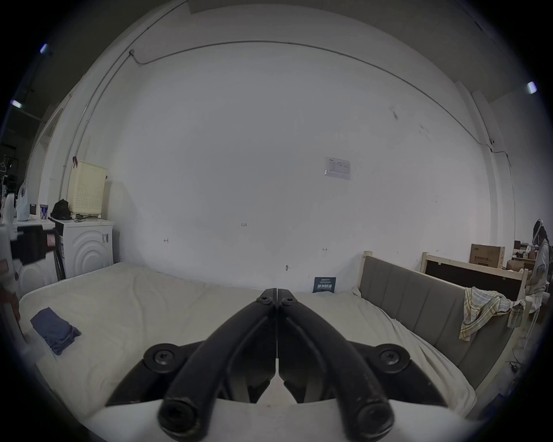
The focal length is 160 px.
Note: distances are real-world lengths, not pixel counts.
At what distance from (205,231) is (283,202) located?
0.618 meters

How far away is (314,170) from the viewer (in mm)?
1186

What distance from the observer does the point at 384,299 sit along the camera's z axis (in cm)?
75.5

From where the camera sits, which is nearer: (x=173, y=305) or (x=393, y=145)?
(x=173, y=305)

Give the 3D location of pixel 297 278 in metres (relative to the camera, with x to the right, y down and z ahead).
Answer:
(0.156, 0.430, 1.168)

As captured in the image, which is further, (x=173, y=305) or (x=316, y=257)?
(x=316, y=257)

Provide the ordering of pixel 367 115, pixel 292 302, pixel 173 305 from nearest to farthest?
pixel 292 302 → pixel 173 305 → pixel 367 115

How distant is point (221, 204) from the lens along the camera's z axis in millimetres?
1150

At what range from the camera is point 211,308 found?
29.33 inches

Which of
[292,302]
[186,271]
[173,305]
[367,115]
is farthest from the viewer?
[367,115]

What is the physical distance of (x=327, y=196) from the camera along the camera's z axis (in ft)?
3.899

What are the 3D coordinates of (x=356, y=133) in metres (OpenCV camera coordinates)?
(0.707, -0.774, 1.206)

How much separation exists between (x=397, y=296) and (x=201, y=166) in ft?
5.134

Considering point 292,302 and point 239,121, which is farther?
point 239,121

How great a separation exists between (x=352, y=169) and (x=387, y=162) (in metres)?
0.418

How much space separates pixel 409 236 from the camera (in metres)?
1.220

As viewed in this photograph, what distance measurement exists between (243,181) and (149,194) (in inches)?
33.75

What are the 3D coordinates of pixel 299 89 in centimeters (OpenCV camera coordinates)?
(20.9, -121.5, 118.3)

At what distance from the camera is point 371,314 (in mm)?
720

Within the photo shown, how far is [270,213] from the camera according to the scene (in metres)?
1.167

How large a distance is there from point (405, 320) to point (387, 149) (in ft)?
4.655

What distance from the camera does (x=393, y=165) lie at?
122.0 cm

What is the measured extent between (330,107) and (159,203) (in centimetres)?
170.5
